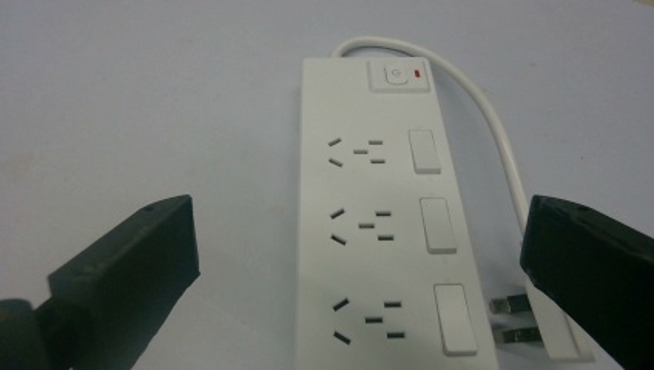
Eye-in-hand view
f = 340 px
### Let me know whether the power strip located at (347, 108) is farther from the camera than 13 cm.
Yes

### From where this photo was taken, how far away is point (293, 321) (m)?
0.17 m

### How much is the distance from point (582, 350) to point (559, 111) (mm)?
167 mm

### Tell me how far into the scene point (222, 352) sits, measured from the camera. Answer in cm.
16 cm

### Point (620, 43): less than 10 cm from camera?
No

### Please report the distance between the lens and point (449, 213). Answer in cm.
17 cm

